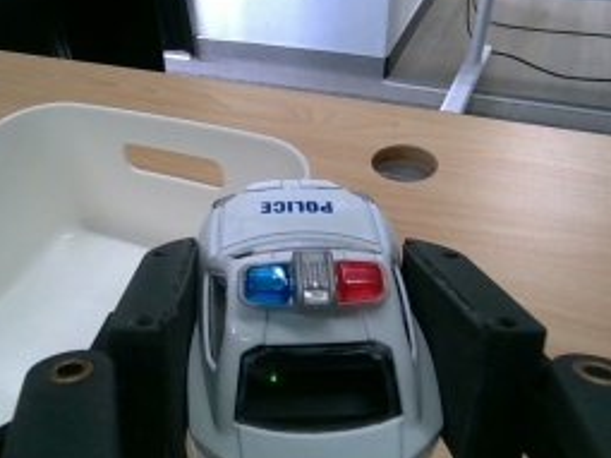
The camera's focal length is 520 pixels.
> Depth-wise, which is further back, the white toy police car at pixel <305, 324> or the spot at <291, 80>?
The spot at <291, 80>
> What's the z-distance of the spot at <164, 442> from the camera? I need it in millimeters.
73 millimeters
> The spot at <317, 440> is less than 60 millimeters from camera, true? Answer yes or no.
No
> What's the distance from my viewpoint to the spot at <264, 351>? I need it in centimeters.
8.1 centimeters
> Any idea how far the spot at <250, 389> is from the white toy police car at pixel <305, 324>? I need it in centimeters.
1.3 centimeters
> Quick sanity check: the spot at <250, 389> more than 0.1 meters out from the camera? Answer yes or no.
No
